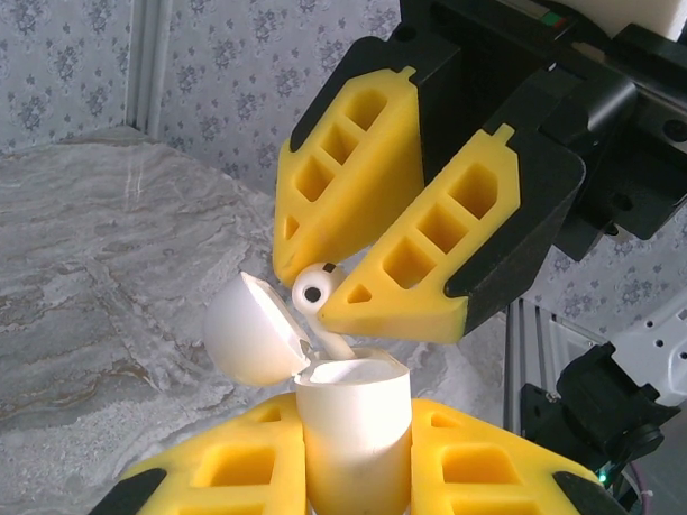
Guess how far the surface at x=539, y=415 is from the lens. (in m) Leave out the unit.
0.500
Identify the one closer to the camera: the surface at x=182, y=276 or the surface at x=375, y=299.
surface at x=375, y=299
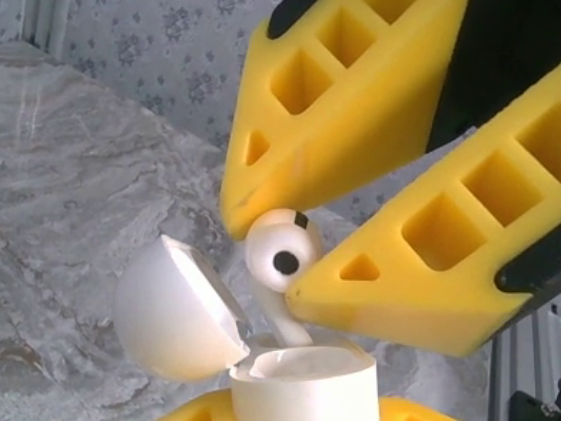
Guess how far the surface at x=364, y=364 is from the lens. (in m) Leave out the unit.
0.078
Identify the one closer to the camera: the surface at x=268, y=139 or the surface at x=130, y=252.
surface at x=268, y=139
